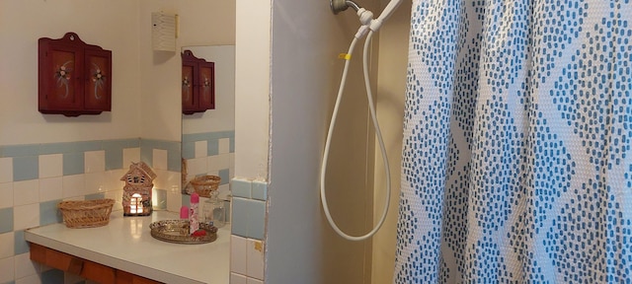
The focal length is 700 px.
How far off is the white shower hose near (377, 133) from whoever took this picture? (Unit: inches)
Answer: 89.4
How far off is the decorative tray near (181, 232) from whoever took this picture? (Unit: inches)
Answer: 107.9
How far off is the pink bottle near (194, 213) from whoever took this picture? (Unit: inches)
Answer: 106.0
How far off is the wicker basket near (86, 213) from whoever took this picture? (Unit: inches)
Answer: 110.3
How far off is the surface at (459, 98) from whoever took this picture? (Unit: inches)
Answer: 80.0
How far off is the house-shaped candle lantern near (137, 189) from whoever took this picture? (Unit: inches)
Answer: 117.9
